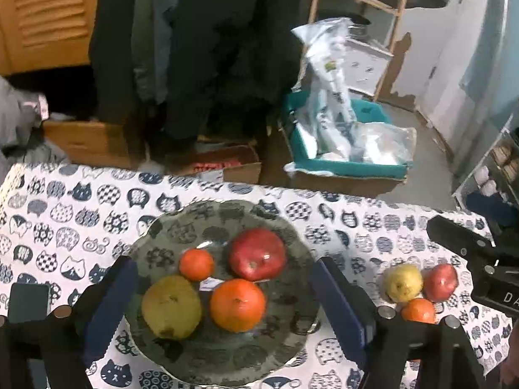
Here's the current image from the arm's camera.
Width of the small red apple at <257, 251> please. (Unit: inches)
2.7in
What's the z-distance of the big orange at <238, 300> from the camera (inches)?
10.5in
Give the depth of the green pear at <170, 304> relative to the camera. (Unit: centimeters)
25.6cm
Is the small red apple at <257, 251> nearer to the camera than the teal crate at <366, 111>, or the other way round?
The small red apple
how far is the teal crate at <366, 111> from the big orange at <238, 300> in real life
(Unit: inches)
28.8in
